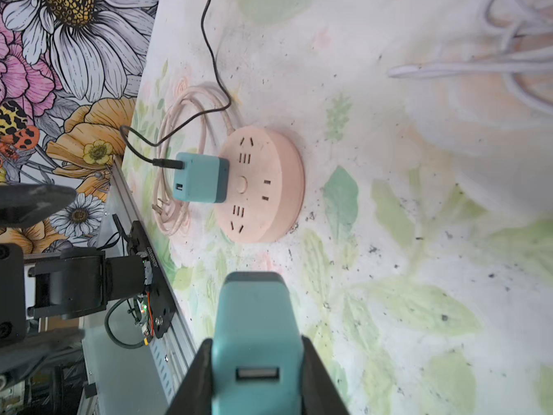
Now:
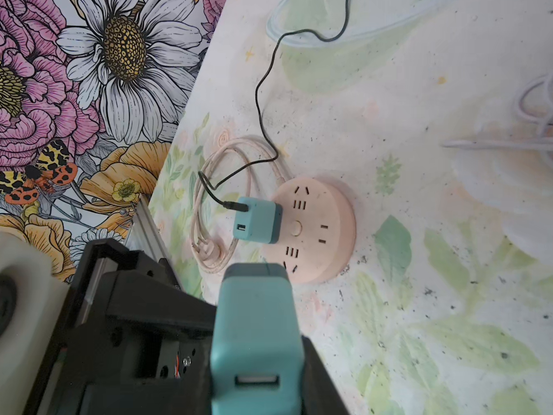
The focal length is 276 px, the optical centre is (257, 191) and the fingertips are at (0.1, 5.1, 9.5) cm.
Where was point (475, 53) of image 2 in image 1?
out of view
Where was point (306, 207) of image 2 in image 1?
[251, 161]
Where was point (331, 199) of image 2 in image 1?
[273, 150]
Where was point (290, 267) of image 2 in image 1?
[237, 228]
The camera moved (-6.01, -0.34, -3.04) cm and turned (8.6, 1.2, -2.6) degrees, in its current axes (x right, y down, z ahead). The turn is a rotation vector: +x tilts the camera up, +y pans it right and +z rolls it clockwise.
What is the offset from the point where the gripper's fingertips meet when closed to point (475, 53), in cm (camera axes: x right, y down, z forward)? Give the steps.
Same point in image 1: out of view, so can't triangulate
Depth ≈ 21.9 cm
Right of the camera ≈ 17.4 cm
Down from the camera ≈ -10.3 cm
Offset = (right, down, depth) - fingertips = (17.4, -10.3, 21.9) - (0.1, 5.1, 9.5) = (17.3, -15.4, 12.4) cm
Between the fingers? no
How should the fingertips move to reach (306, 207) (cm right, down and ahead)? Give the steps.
Same point in image 1: (251, 161)
Lens distortion: small
Without the rotation = (251, 161) rotated by (-8.6, -1.2, 2.6) degrees = (246, 202)
Shift in x = 246 - 306 = -60 px
Pixels from centre = 246 - 257 = -11 px
Depth = (focal length × move right - pixels from centre × move ahead) / shift = (276 × (-6.01) - (-11) × (-3.04)) / (-60) = (-1658.76 - 33.44) / (-60) = -1692.2 / (-60) = 28.2 cm
Right of the camera ≈ 5.1 cm
Down from the camera ≈ 1.5 cm
Offset = (right, down, depth) - fingertips = (5.1, 1.5, 28.2) - (0.1, 5.1, 9.5) = (5.0, -3.6, 18.7) cm
Between the fingers? no
